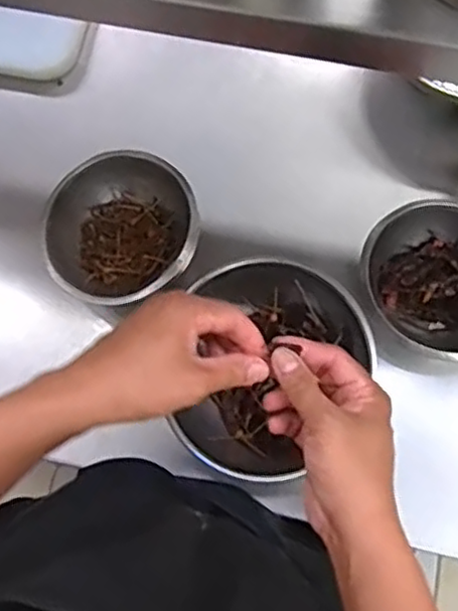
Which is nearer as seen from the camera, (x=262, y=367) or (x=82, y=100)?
(x=262, y=367)

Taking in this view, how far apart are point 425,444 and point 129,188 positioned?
0.43 meters

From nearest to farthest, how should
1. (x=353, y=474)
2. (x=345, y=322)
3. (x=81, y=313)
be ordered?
(x=353, y=474) < (x=345, y=322) < (x=81, y=313)

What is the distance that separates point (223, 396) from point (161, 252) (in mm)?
156

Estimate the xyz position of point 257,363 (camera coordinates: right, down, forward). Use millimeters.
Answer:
(21, 41, 512)

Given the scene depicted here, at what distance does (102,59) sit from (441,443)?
589 millimetres

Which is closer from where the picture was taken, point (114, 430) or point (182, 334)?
point (182, 334)

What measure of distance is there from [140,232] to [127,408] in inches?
10.92

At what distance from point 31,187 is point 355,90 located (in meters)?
0.38

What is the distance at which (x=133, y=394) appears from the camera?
46.4 centimetres

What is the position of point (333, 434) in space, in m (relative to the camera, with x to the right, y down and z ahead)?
(0.071, 0.085, 0.478)

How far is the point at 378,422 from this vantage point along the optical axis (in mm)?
501

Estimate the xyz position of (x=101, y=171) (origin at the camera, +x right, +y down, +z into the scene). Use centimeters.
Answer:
(-13.4, -14.1, 70.8)

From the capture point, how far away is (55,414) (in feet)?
1.48

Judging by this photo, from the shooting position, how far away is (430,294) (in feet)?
2.21

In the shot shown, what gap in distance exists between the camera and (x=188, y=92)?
29.59 inches

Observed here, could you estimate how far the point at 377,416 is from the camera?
0.50 meters

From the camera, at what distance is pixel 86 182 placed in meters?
0.71

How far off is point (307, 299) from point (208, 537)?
0.28m

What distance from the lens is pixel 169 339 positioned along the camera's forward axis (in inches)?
18.58

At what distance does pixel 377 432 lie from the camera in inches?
19.42

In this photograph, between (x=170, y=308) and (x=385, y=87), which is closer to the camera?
(x=170, y=308)

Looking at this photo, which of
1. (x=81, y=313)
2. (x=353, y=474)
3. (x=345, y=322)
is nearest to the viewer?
(x=353, y=474)
